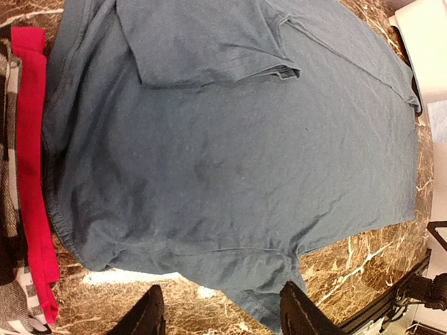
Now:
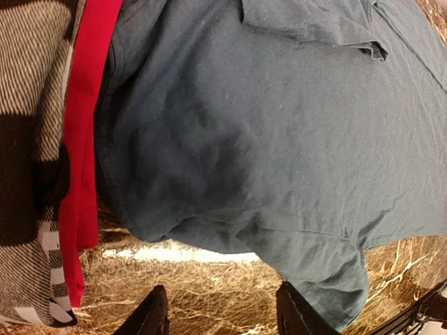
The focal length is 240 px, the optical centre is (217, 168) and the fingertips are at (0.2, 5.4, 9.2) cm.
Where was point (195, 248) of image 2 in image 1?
[135, 272]
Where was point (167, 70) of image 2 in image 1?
[89, 140]
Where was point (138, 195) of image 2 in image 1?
[81, 239]
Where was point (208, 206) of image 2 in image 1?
[130, 242]
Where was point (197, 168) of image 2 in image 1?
[119, 214]
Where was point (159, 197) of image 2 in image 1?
[96, 239]
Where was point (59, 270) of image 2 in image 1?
[34, 297]
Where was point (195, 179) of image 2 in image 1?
[119, 222]
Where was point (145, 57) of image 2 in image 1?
[70, 135]
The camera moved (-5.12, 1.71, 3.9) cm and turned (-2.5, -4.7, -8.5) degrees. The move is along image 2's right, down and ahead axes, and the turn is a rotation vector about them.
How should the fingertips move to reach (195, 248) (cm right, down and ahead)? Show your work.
In image 1: (135, 272)
Lens distortion: too large to triangulate
Depth ≈ 15.6 cm
Right of the camera ≈ -1.5 cm
Down from the camera ≈ 5.4 cm
Offset = (right, down, depth) − fingertips = (-1.5, 5.4, 15.6) − (0.2, 5.4, 9.2) = (-1.7, 0.0, 6.4) cm
Between the fingers? no
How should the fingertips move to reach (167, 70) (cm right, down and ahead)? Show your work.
In image 1: (89, 140)
Lens distortion: too large to triangulate
Depth ≈ 13.2 cm
Right of the camera ≈ -2.9 cm
Down from the camera ≈ -5.8 cm
Offset = (right, down, depth) − fingertips = (-2.9, -5.8, 13.2) − (0.2, 5.4, 9.2) = (-3.1, -11.2, 4.0) cm
Between the fingers? no
